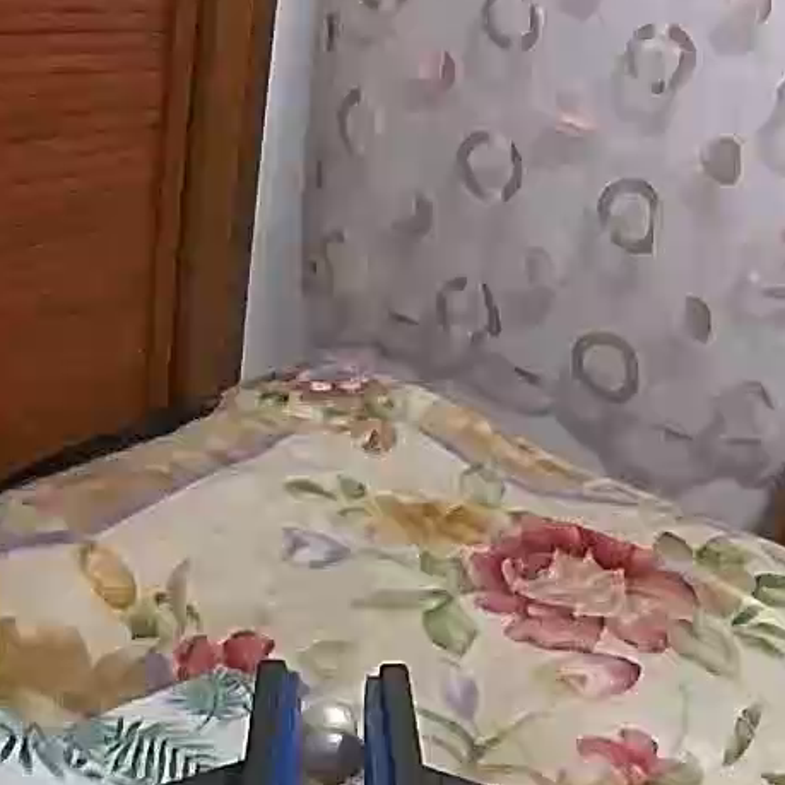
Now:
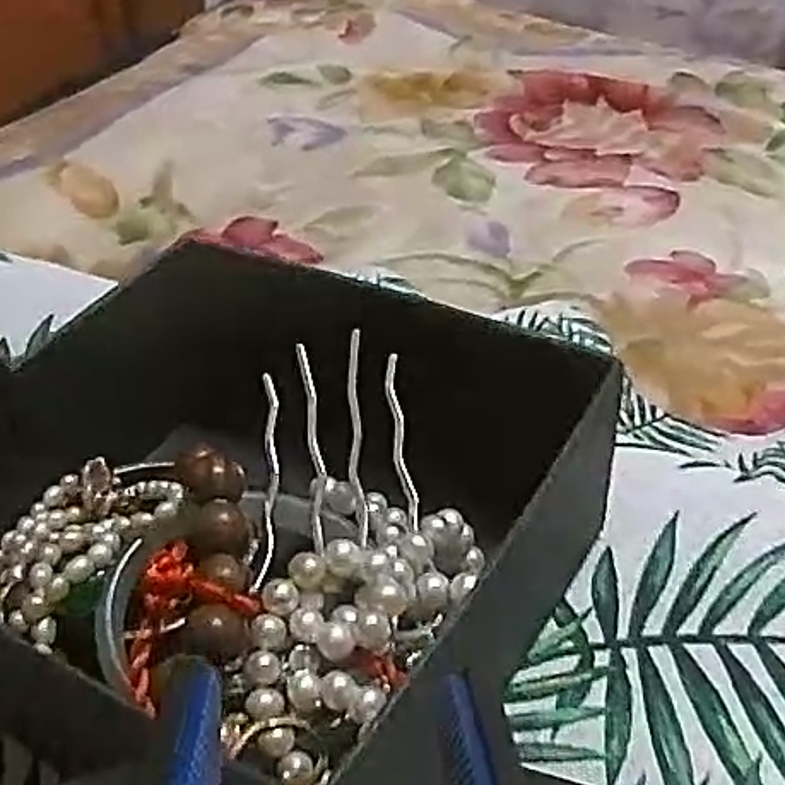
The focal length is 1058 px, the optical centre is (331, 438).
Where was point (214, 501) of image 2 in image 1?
out of view
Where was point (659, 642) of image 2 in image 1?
out of view
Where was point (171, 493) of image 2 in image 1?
out of view
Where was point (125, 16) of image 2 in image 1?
[171, 378]
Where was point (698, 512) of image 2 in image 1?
out of view
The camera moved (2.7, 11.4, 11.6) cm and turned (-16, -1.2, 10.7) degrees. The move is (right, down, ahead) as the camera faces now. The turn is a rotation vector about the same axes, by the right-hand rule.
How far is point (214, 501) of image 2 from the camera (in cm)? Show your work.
In image 1: out of view, so can't triangulate
Estimated depth ≈ 23.5 cm
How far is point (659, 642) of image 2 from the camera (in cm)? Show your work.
In image 1: out of view, so can't triangulate
Estimated depth ≈ 23.9 cm
